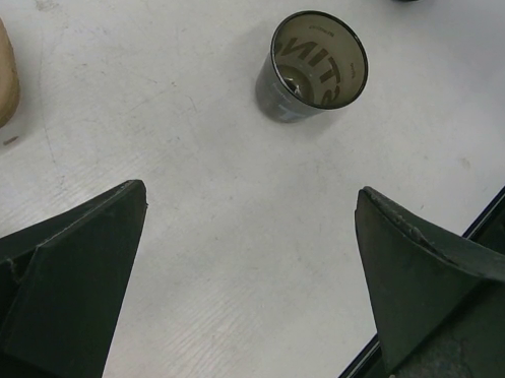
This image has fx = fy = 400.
1. If you want to line up with the cup @ (315, 70), is it a left or a right move? Use a full sentence.
The side of the gripper that the cup @ (315, 70) is on is the right.
2. How far forward until the jaws are level with the cup @ (315, 70) (millimeters)? A rough figure will do. Use a full sentence.
Ignoring sideways offset, the cup @ (315, 70) is ahead of the fingertips along the approach axis by 232 mm.
